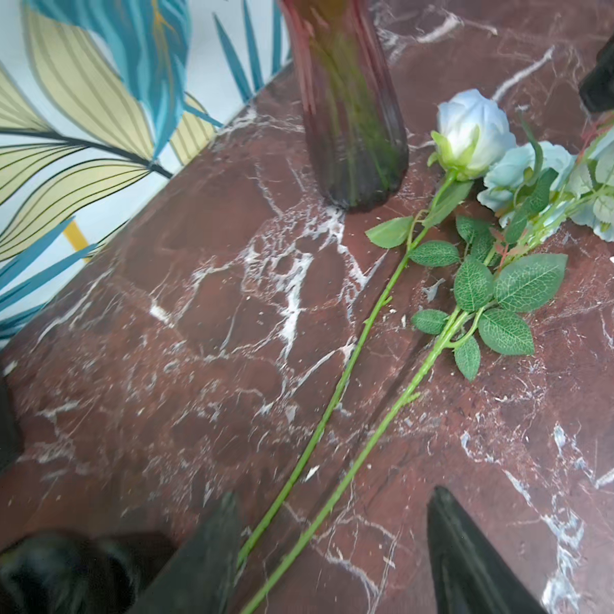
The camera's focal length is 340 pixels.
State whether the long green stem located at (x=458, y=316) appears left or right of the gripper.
Right.
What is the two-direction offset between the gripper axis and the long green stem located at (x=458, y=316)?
You'd move 9.9 cm right and 4.2 cm down.
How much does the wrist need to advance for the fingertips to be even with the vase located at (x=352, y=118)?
I'd say 27.1 cm.
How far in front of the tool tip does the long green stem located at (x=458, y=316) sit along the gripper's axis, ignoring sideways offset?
About 17.8 cm, forward only.
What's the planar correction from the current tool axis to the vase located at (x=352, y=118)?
The gripper should go 1.7 cm right and 8.9 cm up.
